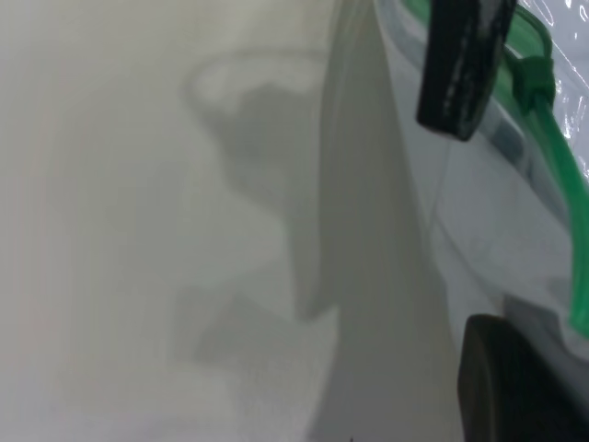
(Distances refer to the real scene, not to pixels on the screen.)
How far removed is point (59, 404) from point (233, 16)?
197 mm

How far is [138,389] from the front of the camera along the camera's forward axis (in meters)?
0.215

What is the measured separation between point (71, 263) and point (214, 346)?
69 millimetres

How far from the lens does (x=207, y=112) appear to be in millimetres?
266

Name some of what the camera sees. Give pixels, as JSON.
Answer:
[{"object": "slider", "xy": [534, 78]}]

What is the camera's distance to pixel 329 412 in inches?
8.60

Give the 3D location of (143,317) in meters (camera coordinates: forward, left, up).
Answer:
(0.226, 0.063, -0.036)

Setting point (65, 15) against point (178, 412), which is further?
point (65, 15)

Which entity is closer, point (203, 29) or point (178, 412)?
point (178, 412)

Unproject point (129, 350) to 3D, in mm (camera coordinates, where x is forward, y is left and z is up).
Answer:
(221, 67, -48)

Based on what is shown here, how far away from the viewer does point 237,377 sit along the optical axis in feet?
0.724

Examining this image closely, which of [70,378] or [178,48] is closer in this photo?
[70,378]

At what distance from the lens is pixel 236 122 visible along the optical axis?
265mm

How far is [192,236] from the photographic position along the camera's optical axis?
24.3 cm

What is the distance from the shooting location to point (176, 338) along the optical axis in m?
0.224

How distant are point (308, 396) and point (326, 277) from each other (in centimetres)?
5.0

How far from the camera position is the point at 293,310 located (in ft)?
0.770

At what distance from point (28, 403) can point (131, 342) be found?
0.041m
